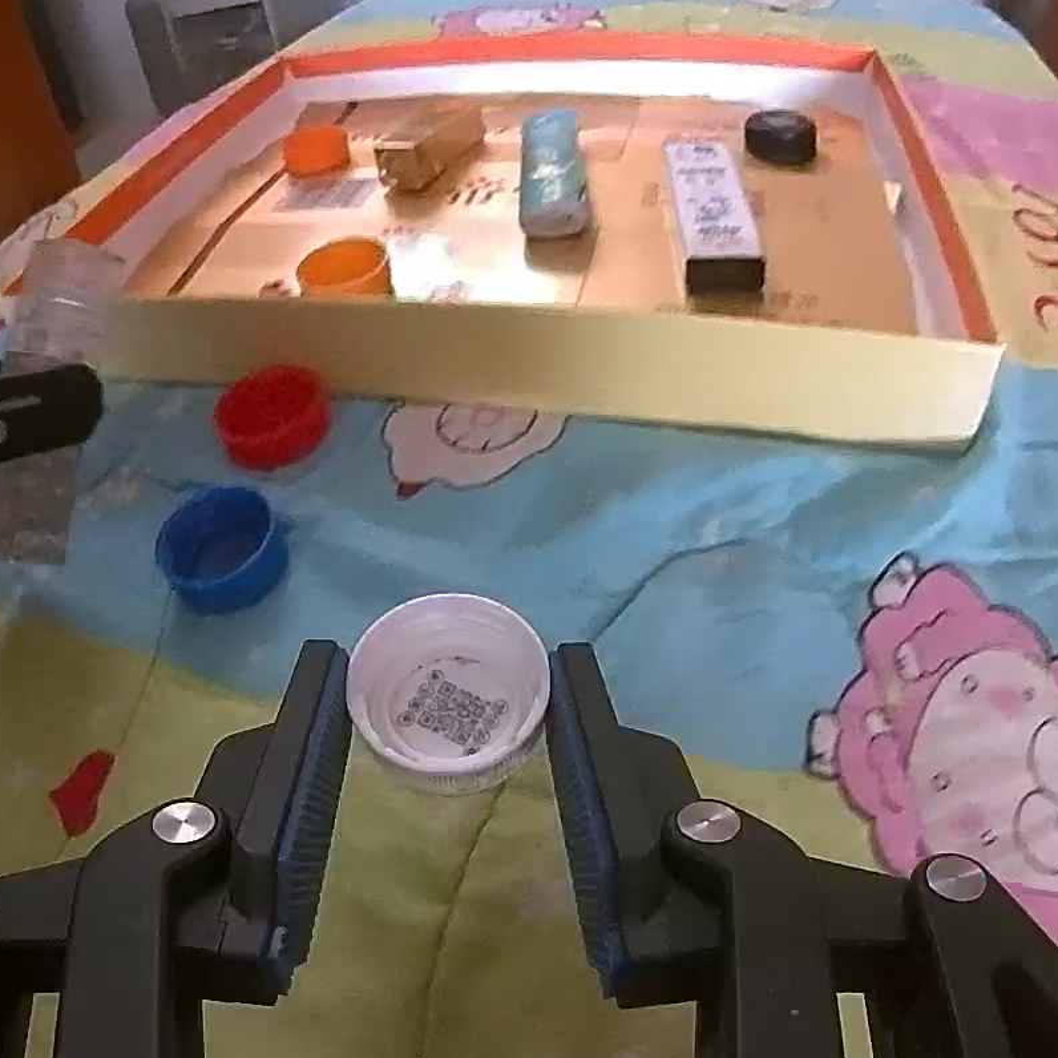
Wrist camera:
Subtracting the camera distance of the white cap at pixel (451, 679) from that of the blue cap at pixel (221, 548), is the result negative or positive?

positive

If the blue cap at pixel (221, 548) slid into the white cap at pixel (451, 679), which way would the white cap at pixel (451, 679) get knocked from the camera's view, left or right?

right

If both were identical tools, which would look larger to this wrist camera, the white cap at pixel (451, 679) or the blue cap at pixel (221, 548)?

the white cap

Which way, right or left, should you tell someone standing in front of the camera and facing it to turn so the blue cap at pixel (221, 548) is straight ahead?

right

